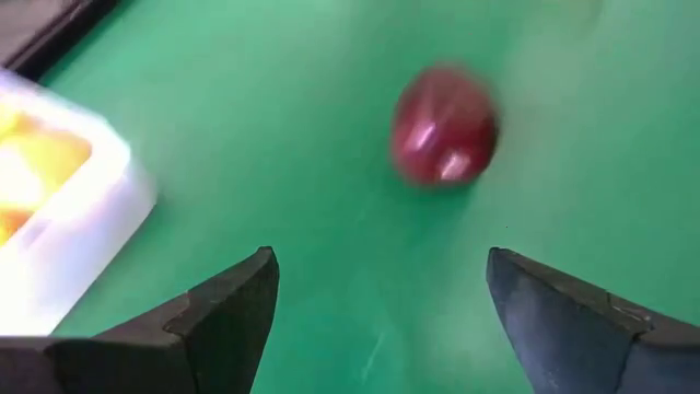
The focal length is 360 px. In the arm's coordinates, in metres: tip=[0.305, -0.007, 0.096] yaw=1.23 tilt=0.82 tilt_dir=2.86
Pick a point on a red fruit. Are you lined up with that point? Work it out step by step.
Red fruit: pixel (443, 138)
Going straight down, the gripper lands at: (382, 316)
Offset right in the picture ~ 0.038 m
Offset up in the picture ~ 0.092 m
Picture right, in the arm's axes = (cos(yaw), sin(yaw)) = (cos(1.23), sin(1.23)) = (0.334, 0.942)
Picture up, in the arm's axes = (-sin(yaw), cos(yaw)) = (-0.942, 0.334)
Move = offset right * picture right + offset up * picture up = 0.038 * (0.334, 0.942) + 0.092 * (-0.942, 0.334) = (-0.074, 0.067) m
Target = tip + move = (0.305, -0.007) + (-0.074, 0.067) = (0.231, 0.060) m
Distance to move = sqrt((-0.074)**2 + 0.067**2) = 0.100 m
Lined up (within 0.02 m)? 0.100 >= 0.02, so no
